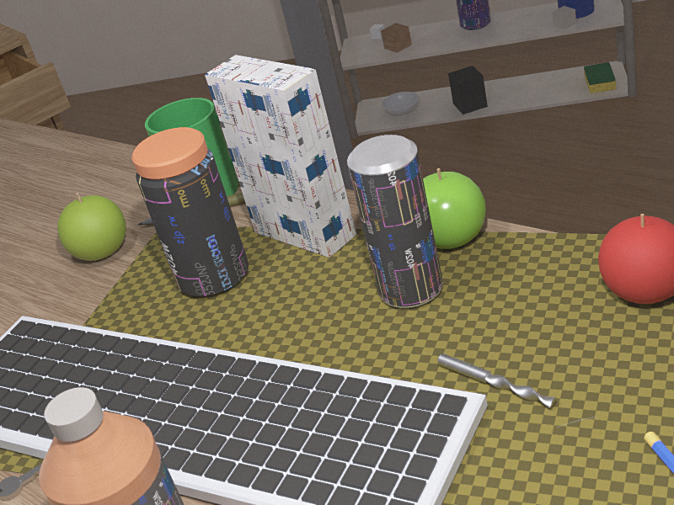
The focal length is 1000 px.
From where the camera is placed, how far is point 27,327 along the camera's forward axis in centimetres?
86.1

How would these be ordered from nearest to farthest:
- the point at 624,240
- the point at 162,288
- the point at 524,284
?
the point at 624,240 < the point at 524,284 < the point at 162,288

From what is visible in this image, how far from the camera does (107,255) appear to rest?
0.948 m

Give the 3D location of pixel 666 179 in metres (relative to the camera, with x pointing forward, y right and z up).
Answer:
(2.181, 0.722, 0.159)

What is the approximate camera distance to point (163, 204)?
0.810m

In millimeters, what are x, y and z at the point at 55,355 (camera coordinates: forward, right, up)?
(819, -232, -85)

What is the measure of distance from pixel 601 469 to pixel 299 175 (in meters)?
0.352

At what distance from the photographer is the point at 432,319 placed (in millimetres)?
780

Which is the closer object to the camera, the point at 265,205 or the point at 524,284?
the point at 524,284

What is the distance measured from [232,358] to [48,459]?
0.698ft

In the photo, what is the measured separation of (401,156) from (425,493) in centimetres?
24.4

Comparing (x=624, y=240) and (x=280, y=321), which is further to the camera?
(x=280, y=321)

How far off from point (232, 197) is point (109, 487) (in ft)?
1.512

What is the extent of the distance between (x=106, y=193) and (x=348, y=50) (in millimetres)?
1635

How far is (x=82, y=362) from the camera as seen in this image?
804 millimetres

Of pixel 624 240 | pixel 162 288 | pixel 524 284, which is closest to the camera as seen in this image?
pixel 624 240

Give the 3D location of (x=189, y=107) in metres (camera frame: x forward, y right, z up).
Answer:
(1.005, -0.148, 0.146)

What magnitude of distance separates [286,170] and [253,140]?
0.130ft

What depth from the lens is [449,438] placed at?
65.6 centimetres

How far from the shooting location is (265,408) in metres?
0.713

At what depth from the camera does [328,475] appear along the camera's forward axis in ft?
2.124

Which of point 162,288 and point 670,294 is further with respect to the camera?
point 162,288

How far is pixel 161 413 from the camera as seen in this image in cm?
73.3
